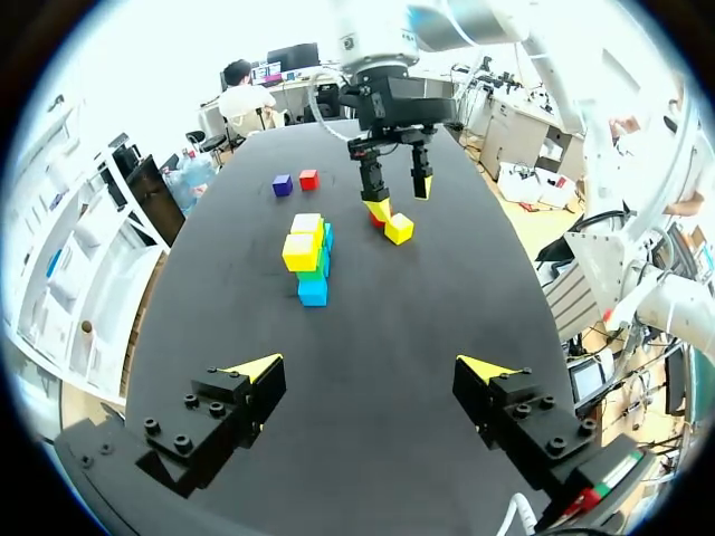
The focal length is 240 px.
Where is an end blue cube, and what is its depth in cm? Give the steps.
Location: (311, 290)
Opposite edges: (298, 293), (326, 293)
Apparent size = 326 - 298 = 28 px
True size: about 3.4 cm
Distance = focal length * true size / apparent size = 240 * 3.4 / 28 = 29.1 cm
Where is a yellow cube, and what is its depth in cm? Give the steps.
Location: (398, 229)
Opposite edges: (389, 238), (409, 219)
Apparent size = sqrt((409 - 389)^2 + (238 - 219)^2) = 28 px
True size: about 4.2 cm
Distance = focal length * true size / apparent size = 240 * 4.2 / 28 = 36.0 cm
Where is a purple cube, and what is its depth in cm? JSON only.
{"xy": [282, 183], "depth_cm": 41.1}
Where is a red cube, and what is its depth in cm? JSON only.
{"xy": [308, 179], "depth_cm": 42.0}
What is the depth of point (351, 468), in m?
0.184
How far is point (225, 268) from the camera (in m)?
0.333
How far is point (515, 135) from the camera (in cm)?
139.3
